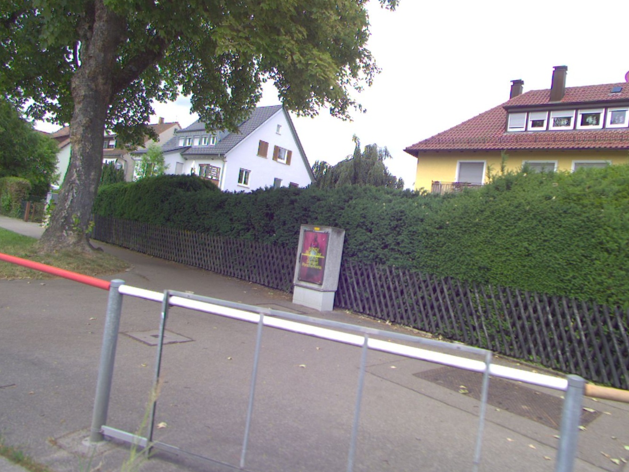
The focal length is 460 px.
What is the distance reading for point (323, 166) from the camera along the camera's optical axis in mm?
47638

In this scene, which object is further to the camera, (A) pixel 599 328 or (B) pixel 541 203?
(B) pixel 541 203

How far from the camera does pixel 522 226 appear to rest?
6.12 metres

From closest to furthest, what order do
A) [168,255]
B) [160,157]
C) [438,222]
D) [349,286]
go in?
[438,222], [349,286], [168,255], [160,157]

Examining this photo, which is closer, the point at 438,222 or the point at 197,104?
the point at 438,222

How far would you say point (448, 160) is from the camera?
23469mm

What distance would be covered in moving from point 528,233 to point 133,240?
1268 cm

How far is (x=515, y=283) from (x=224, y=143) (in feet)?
117

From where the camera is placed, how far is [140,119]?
15.1 meters

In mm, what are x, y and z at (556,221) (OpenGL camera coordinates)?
(3188, 176, -5824)

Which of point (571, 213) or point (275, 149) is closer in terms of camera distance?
point (571, 213)

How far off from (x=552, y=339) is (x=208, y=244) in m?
8.69

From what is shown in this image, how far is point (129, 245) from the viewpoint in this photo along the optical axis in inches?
615

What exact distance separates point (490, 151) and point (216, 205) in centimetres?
1503

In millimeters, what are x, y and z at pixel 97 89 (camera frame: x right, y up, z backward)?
(-4614, 3027, -10441)

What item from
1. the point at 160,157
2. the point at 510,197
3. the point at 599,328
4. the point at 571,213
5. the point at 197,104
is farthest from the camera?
the point at 160,157

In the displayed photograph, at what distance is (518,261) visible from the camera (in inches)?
241

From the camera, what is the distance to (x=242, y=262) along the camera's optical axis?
36.1 ft

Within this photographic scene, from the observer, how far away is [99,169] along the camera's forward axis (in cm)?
1062

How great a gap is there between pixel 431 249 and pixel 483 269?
0.96 meters

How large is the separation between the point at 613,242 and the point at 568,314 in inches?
39.9

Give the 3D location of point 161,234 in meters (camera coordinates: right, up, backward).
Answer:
(-4.43, 0.04, -14.03)

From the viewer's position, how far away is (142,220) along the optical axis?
15.1 metres
